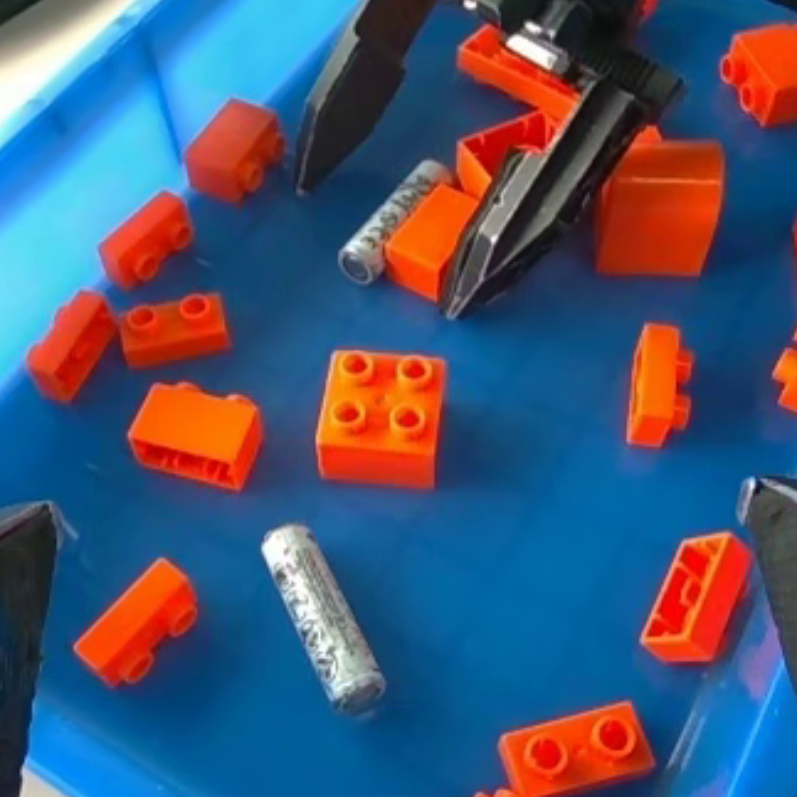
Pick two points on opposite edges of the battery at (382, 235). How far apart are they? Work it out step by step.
Real span ≈ 4.5 cm
Edges: (348, 276), (443, 166)
Apparent span = sqrt((443 - 348)^2 + (276 - 166)^2) = 145 px
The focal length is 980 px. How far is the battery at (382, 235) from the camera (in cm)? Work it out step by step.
Depth = focal length * real span / apparent span = 980 * 4.5 / 145 = 30.4 cm
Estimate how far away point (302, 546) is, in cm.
23.2
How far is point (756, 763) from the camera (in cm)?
15.8
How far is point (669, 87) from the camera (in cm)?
24.0
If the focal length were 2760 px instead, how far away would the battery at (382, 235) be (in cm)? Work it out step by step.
Depth = focal length * real span / apparent span = 2760 * 4.5 / 145 = 85.7 cm
